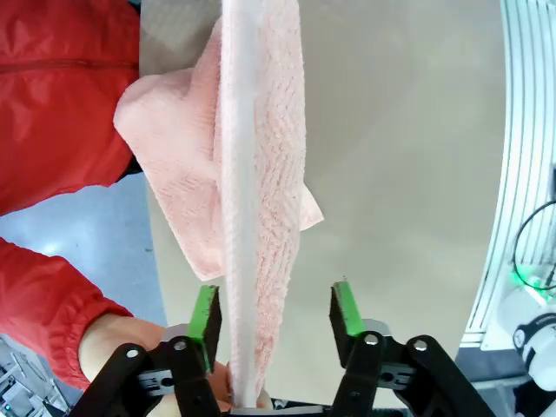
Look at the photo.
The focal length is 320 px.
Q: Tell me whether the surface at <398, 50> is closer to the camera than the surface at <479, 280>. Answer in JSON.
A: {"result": true}
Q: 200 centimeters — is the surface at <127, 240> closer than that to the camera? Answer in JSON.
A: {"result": true}
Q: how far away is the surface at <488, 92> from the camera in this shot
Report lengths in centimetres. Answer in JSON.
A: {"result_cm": 37.0}
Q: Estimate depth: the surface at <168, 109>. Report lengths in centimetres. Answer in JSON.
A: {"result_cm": 42.1}
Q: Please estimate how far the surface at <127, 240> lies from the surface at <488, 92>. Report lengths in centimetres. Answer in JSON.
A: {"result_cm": 183.9}
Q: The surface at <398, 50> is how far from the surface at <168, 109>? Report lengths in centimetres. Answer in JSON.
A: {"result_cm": 34.2}
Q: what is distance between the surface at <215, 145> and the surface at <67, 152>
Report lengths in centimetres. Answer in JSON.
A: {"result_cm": 23.6}
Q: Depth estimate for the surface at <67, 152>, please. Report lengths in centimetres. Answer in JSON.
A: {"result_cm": 40.3}
